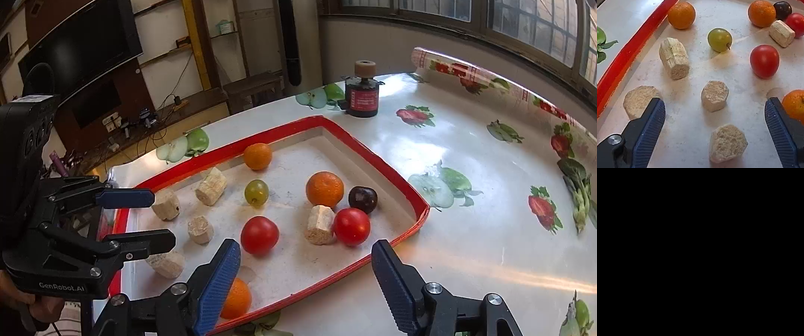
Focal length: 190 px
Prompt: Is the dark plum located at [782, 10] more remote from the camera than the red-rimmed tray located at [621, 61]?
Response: Yes

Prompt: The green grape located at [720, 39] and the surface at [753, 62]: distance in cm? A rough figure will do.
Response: roughly 4 centimeters

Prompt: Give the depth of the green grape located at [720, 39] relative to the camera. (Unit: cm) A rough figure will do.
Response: Looks like 21 centimeters.

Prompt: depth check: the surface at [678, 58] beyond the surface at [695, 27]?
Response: No

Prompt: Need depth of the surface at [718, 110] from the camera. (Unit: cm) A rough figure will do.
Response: Maybe 18 centimeters.

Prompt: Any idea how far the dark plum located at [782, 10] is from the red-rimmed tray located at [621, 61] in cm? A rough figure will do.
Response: It comes to 21 centimeters.

